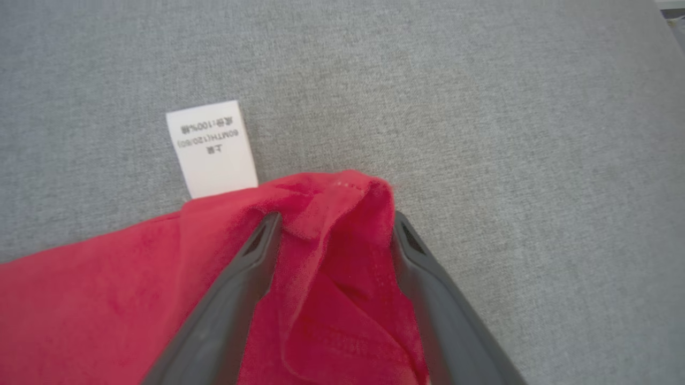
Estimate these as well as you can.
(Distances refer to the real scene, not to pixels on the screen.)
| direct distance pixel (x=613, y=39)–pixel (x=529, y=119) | 9.9 centimetres |
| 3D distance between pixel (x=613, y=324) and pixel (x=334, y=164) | 15.5 centimetres |
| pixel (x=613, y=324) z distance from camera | 12.0 centimetres |
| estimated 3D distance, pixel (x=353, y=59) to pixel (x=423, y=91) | 3.9 centimetres |
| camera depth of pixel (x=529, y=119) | 13.3 centimetres |
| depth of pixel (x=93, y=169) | 11.2 centimetres |
